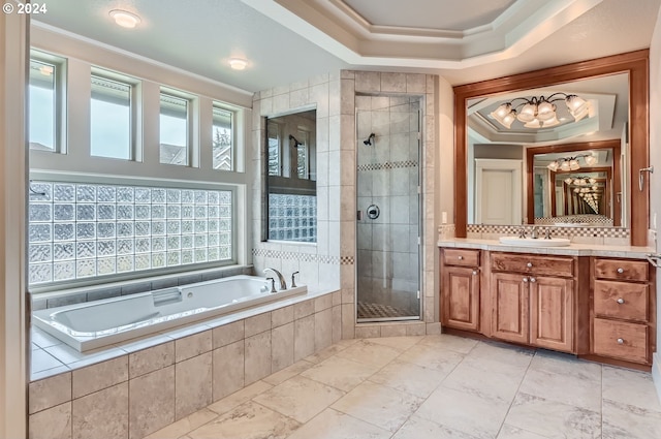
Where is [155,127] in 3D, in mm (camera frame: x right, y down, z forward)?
(-1485, -780, 3094)

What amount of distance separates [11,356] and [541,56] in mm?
3742

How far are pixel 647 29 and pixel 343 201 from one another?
7.98 ft

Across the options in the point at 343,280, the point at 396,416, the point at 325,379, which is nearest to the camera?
the point at 396,416

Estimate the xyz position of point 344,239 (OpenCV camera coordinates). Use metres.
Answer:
(0.12, 0.17, 3.23)

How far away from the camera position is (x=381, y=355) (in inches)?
112

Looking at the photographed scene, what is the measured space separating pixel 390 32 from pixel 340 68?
1.75 ft

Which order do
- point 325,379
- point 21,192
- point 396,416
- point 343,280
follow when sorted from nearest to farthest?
point 21,192 → point 396,416 → point 325,379 → point 343,280

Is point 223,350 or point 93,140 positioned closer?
point 223,350

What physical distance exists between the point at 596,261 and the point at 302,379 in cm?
225

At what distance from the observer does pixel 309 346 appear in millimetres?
2846

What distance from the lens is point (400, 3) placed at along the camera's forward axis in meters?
2.49

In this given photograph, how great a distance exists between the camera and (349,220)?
3.24m

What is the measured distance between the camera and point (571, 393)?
7.41 ft

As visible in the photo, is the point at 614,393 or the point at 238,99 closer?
the point at 614,393

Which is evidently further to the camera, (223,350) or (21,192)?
(223,350)

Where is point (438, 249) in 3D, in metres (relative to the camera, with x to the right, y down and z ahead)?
(0.99, 0.27, 3.34)

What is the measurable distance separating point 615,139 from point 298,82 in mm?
2763

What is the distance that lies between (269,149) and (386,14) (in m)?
1.82

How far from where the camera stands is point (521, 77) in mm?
3242

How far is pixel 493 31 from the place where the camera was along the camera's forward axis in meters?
2.80

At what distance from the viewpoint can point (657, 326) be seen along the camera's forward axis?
2361mm

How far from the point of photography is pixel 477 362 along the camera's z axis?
273 centimetres
